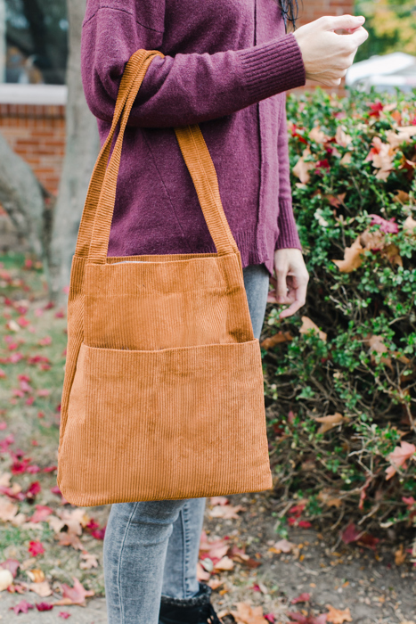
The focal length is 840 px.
Q1. What's the camera's distance to the bag handle near (191,160)?
A1. 1.24 m

Q2. In this picture, how far from the camera is the tan tote bag near (158,353)?
A2. 1.18 m

Q3. What is the distance between the bag handle near (191,160) and the tan tote bag near (158,353), measured point to point?
A3. 0.29 m

Q4. Looking at this photo, what's the depth of the bag front pocket near (165,424)?
A4. 1.19 m

Q5. Please report the distance between the lens and the ribbed sweater cuff near (273,67).
A5. 1.20 m

Q6. What's the distance to pixel (142,490) from the camera position?
A6. 1.19 m

Q7. Which one is closer to the lens, pixel (150,126) or pixel (384,274), in this image?
A7. Pixel (150,126)

Q8. Estimate the distance between the camera and pixel (241,129).
A8. 1.30 m

